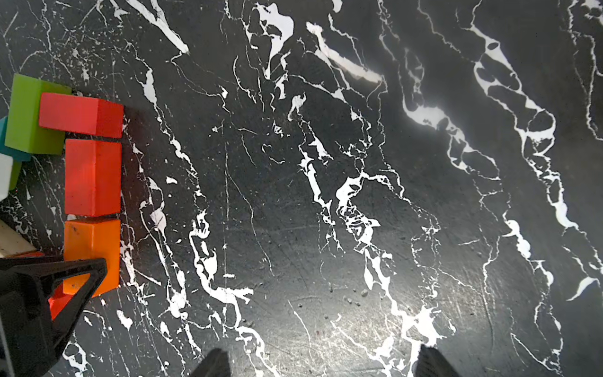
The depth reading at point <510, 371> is 0.228 m.
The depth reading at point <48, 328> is 0.216 m.
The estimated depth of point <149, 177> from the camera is 0.299 m.
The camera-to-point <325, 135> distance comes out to 0.254 m.
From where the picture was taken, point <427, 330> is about 0.242 m away.
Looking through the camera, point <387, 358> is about 0.251 m away.
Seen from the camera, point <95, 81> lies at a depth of 0.308 m.
